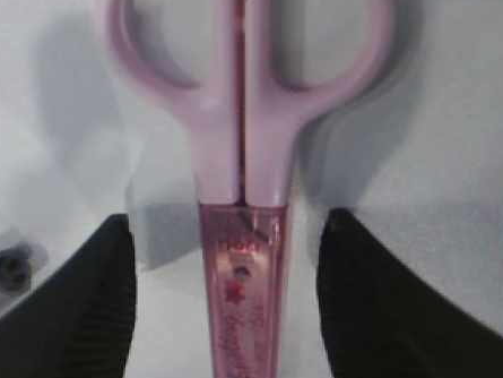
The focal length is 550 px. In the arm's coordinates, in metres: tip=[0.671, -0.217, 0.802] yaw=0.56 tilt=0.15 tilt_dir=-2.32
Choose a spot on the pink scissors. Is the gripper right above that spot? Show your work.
Pink scissors: pixel (244, 120)
Spot straight below the gripper: (223, 227)
Offset right in the image ~ 0.003 m
Offset up in the image ~ 0.026 m
Image right, in the arm's axes = (cos(yaw), sin(yaw)) = (cos(0.56), sin(0.56)) = (0.847, 0.531)
Image up, in the arm's axes = (-sin(yaw), cos(yaw)) = (-0.531, 0.847)
Move = offset right * image right + offset up * image up = 0.003 * (0.847, 0.531) + 0.026 * (-0.531, 0.847) = (-0.011, 0.024) m
Goal = tip + move = (0.671, -0.217) + (-0.011, 0.024) = (0.660, -0.193) m
Distance to move = sqrt((-0.011)**2 + 0.024**2) = 0.026 m
Lined up (within 0.02 m)? 0.026 >= 0.02, so no
